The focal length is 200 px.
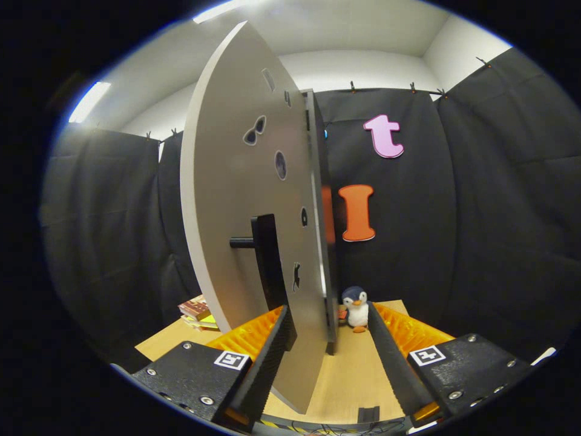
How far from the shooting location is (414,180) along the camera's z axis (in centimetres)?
79.4

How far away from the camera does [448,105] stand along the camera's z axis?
24.94 inches

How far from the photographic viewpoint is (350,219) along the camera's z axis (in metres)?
0.90

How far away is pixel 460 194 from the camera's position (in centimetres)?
71.5

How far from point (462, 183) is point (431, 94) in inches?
25.01

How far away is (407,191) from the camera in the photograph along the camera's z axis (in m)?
0.81

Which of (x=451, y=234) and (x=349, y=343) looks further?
(x=451, y=234)

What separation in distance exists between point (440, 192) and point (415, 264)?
0.44 meters

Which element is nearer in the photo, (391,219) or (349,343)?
(349,343)

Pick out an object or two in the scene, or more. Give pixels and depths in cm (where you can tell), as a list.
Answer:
- dark handle [264, 254]
- toy penguin [355, 308]: 64.6 cm
- wooden table [353, 375]
- grey shoe cabinet door [238, 200]

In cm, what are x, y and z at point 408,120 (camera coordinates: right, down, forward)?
(56.4, -58.4, 75.9)

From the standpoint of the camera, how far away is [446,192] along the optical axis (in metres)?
0.75

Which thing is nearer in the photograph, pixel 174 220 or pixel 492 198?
pixel 492 198

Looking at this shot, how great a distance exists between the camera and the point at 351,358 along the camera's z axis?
46.0 cm

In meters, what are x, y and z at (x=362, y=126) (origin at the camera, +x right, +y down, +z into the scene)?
(0.332, -0.527, 0.835)

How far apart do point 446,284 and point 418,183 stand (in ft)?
2.21

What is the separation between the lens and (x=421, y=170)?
77.7 centimetres

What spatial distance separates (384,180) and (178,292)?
1432 mm
